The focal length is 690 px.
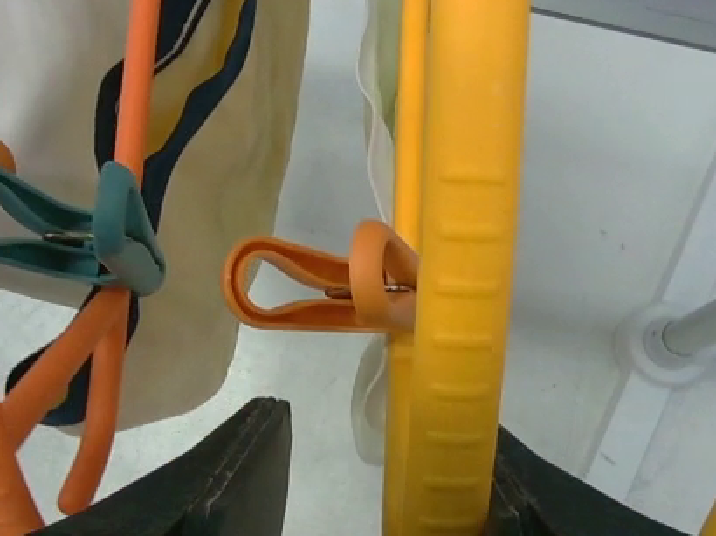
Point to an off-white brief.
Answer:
[381,39]

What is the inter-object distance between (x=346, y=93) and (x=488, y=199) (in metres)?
0.48

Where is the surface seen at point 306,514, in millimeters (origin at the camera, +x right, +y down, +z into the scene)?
(-35, 166, 453)

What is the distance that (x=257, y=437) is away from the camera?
10.9cm

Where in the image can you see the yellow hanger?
(461, 250)

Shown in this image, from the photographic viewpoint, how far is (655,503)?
453 millimetres

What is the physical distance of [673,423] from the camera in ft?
1.53

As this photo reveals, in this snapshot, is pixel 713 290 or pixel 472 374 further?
pixel 713 290

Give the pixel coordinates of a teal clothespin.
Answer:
(70, 233)

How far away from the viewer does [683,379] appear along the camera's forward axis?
45.2cm

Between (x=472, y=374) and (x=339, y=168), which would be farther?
(x=339, y=168)

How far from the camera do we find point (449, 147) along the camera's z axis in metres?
0.08

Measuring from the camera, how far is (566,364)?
1.575 ft

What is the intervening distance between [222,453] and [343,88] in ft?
1.54

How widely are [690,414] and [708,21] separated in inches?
12.32

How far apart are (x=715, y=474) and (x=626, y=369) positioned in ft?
0.31

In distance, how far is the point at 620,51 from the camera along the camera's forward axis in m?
0.55

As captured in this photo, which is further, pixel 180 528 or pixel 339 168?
pixel 339 168

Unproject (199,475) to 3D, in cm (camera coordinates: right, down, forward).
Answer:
(-2.1, 2.8, 9.1)

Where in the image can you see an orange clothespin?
(315, 281)

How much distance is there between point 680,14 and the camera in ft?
1.82
